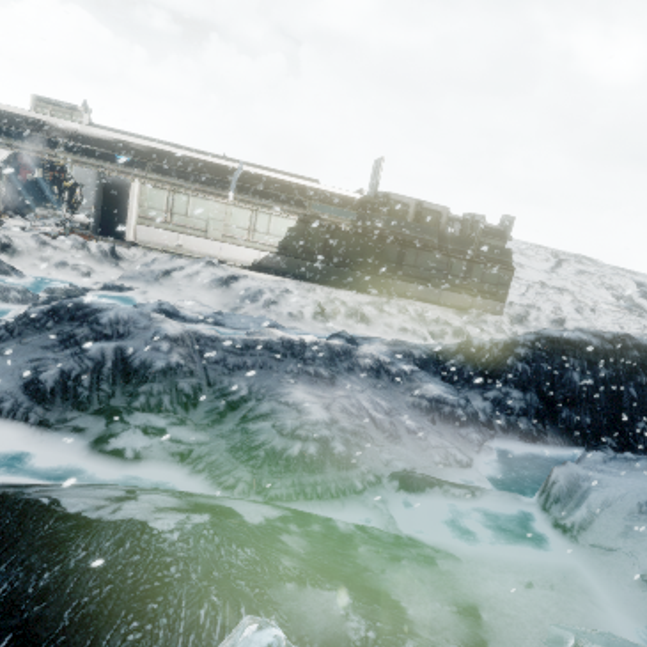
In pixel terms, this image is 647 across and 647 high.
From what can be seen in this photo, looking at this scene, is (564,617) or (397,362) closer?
(564,617)

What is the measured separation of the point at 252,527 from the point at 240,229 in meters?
22.3

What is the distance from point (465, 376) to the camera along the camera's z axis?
16.4 m

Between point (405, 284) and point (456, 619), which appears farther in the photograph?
point (405, 284)

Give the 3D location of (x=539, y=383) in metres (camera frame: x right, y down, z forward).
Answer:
(6.40, 1.79, 15.82)

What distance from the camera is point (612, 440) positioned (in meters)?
14.7

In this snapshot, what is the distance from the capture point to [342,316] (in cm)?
2386

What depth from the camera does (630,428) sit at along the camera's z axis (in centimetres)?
1519

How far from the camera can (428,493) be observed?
10.2 meters

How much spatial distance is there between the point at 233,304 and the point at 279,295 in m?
1.87

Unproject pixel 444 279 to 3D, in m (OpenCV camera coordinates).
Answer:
(6.25, -2.20, 28.52)

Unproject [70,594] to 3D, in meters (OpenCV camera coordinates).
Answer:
(-2.23, 2.47, 5.37)

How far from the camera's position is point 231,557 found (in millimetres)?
5869

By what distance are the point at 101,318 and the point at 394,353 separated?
7.59m

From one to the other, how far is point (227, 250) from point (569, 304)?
23.3 m

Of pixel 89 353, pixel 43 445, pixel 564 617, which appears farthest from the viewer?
pixel 89 353

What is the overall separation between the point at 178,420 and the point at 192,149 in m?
25.5

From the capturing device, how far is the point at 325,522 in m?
7.91

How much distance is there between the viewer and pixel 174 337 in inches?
497

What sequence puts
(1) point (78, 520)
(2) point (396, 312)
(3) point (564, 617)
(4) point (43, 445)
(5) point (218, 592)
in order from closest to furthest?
(5) point (218, 592) → (1) point (78, 520) → (3) point (564, 617) → (4) point (43, 445) → (2) point (396, 312)

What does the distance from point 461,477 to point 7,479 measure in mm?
7754

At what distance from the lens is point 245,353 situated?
12.9 meters

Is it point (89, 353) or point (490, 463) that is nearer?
point (89, 353)
